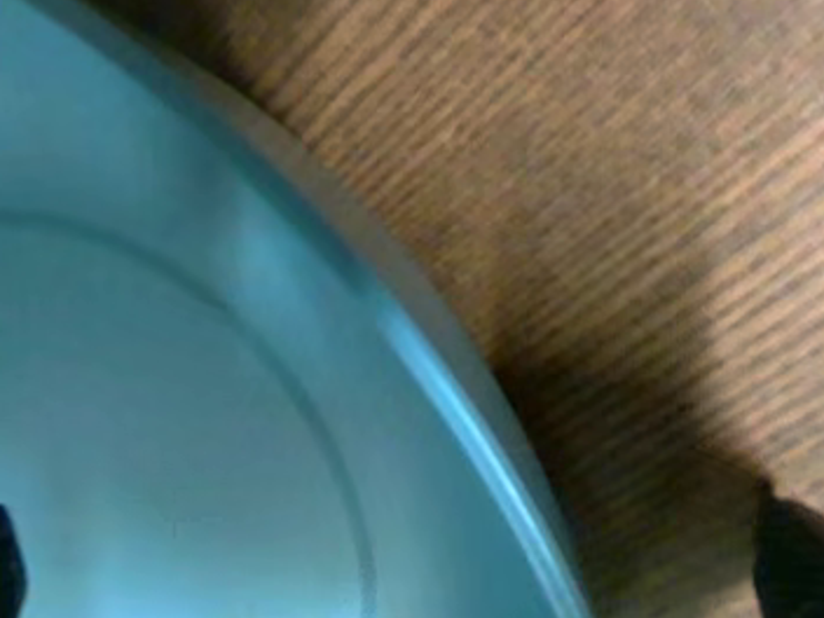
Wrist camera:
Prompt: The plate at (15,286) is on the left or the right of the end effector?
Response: That's left.

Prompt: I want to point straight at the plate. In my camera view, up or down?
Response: Up, in the image.

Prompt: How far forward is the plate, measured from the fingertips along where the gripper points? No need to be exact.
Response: About 4 centimetres.

